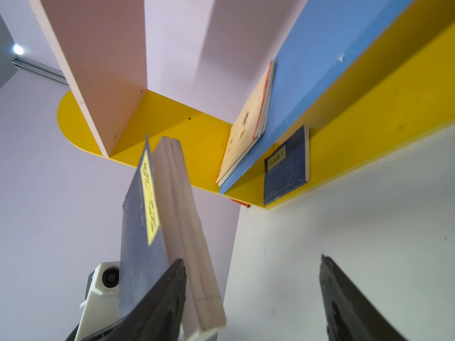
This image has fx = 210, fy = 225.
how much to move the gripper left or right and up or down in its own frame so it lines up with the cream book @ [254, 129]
0.5 cm to the right / 2.7 cm down

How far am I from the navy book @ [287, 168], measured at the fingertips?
39.4 cm

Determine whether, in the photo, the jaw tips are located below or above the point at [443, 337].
above

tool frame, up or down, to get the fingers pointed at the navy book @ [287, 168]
down

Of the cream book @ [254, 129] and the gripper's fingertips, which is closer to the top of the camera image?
the cream book @ [254, 129]

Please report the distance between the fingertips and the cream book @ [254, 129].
24.4 cm

